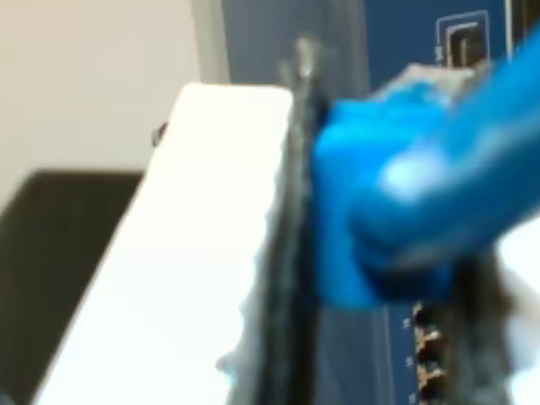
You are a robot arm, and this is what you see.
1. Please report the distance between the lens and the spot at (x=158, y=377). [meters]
0.073m
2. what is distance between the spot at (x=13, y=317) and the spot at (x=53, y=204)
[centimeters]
1.4cm
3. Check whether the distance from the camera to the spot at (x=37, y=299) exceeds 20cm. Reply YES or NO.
NO
